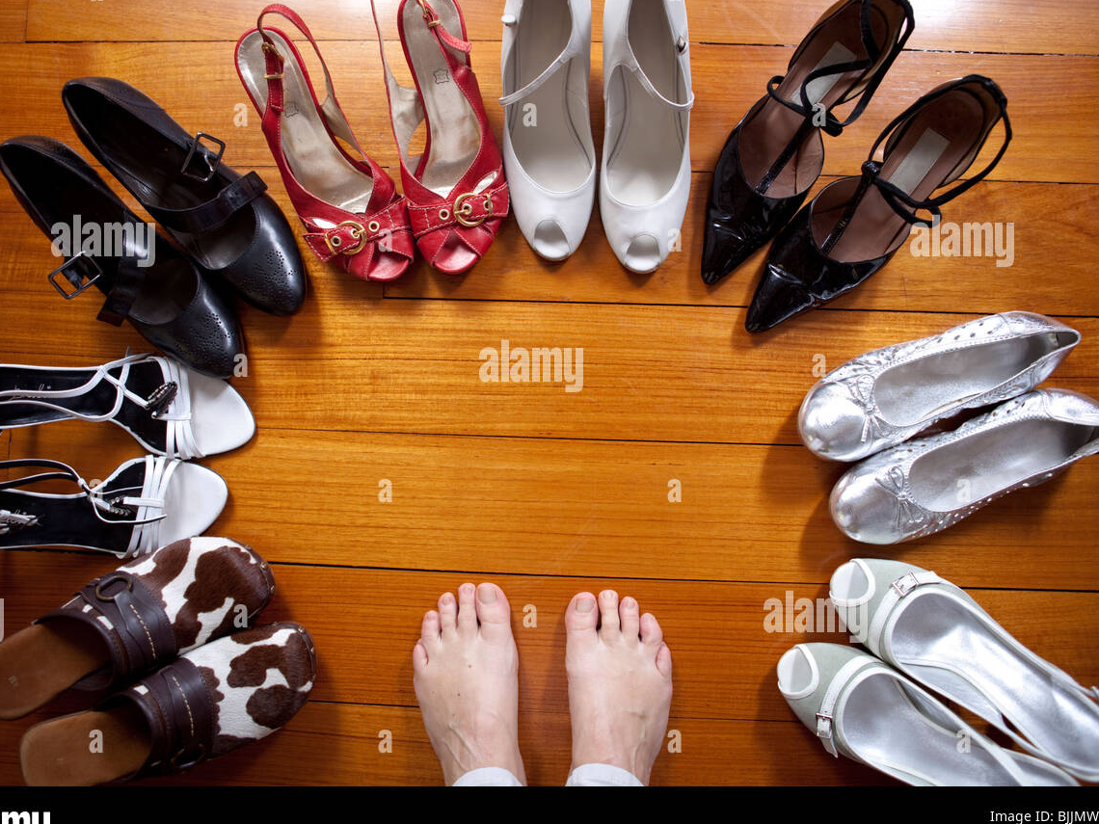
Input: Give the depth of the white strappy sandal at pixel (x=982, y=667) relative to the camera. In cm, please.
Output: approximately 64.1 centimetres
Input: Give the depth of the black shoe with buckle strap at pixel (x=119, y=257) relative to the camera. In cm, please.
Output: approximately 61.6 centimetres
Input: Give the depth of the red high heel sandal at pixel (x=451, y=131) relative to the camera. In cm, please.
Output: approximately 66.0 centimetres
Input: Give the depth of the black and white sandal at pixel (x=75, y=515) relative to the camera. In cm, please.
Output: approximately 64.1 centimetres
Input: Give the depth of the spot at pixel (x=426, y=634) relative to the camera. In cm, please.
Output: approximately 65.7 centimetres
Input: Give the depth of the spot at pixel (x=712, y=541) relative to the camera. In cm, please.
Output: approximately 66.5 centimetres
